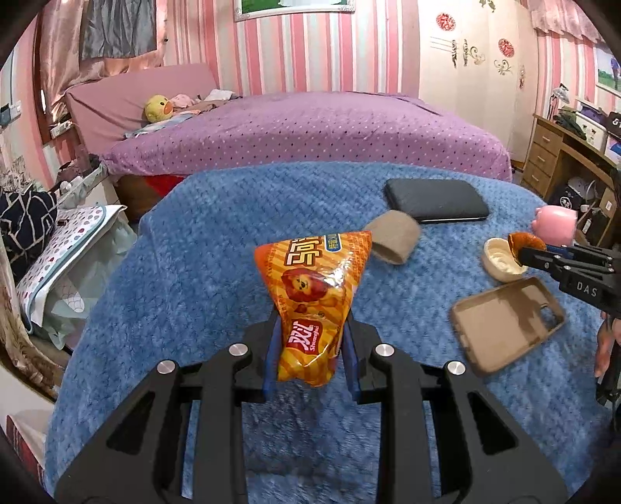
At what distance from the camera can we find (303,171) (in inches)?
13.95

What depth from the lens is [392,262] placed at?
0.224 meters

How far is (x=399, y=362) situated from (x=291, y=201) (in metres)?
0.259

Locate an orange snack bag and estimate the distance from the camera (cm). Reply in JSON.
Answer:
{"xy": [314, 299], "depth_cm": 9.8}

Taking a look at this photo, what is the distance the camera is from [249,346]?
7.9cm

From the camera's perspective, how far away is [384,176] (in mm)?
334

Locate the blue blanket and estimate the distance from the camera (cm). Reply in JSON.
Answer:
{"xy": [217, 233], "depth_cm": 26.2}

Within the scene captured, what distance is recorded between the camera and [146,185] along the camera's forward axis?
38.90 inches

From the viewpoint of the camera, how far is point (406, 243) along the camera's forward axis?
220 mm

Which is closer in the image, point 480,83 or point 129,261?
point 129,261

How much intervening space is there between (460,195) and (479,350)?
227mm

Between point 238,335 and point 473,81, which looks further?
point 473,81

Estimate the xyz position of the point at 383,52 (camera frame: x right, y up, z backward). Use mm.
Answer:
(805, 2150, -1911)

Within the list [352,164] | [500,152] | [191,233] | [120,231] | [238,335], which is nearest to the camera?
[238,335]

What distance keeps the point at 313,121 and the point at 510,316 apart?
90.0cm

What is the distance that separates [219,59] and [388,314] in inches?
123.70

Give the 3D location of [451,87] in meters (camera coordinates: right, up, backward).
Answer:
(1.335, 1.509, -1.590)

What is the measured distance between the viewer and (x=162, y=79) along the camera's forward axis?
1.378 meters

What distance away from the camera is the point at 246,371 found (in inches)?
2.65
